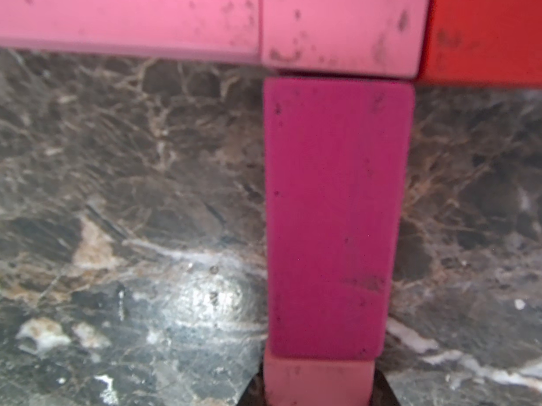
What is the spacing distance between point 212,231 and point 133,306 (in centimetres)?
3.5

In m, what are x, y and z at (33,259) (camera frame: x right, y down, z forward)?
(-0.066, 0.015, 0.094)

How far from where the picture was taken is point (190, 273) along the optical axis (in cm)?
8.8

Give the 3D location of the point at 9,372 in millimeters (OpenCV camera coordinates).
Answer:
(-84, 52, 109)

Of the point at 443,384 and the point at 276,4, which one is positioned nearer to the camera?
the point at 276,4

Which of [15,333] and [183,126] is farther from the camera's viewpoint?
[15,333]

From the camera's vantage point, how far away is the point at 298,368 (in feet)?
0.243

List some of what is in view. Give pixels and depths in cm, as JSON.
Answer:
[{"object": "magenta block", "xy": [333, 219], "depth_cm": 6.1}]

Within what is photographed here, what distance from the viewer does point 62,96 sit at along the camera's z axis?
0.079 meters

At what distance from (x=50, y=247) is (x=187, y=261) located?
3.8 centimetres

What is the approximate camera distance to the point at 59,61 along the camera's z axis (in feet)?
0.252

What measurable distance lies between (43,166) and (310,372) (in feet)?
0.276

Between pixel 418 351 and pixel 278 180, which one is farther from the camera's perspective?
pixel 418 351

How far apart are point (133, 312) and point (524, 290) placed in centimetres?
11.5

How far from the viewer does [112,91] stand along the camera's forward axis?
7.7cm

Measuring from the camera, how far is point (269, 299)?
0.230ft

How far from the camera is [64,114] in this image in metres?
0.080

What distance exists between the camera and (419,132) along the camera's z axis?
6.8 cm
